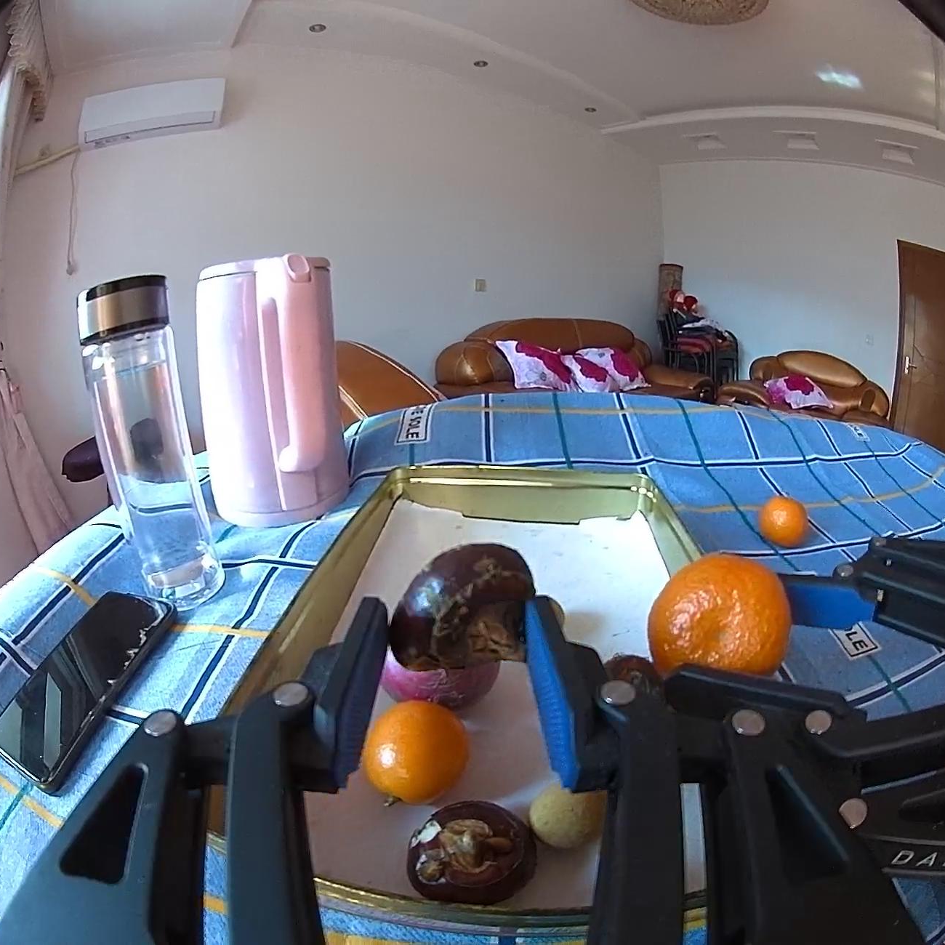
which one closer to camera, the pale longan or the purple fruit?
The pale longan

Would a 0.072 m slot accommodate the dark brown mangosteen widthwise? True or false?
True

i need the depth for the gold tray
About 0.257 m

